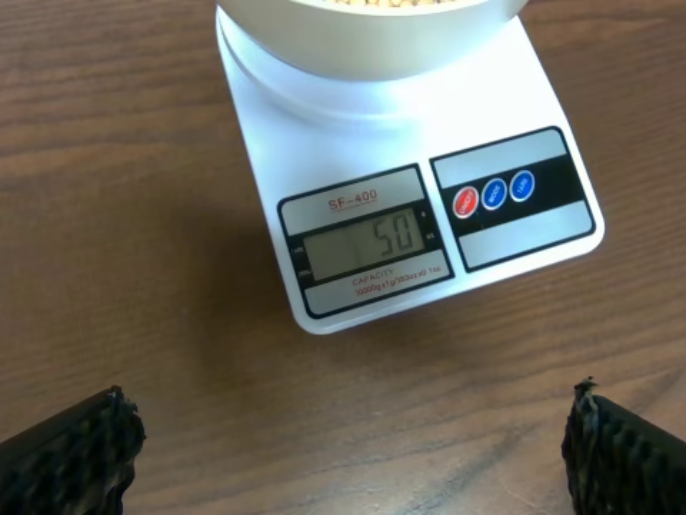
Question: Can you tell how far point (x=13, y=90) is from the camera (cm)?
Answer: Roughly 24.4 centimeters

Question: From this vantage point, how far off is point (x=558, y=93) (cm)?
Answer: Roughly 25.0 centimeters

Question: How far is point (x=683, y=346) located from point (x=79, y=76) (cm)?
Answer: Roughly 33.3 centimeters

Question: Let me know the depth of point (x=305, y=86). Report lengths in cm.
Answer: Roughly 20.4 centimeters

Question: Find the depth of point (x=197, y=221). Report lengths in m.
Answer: Roughly 0.227 meters

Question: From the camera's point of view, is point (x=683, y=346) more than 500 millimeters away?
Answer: No

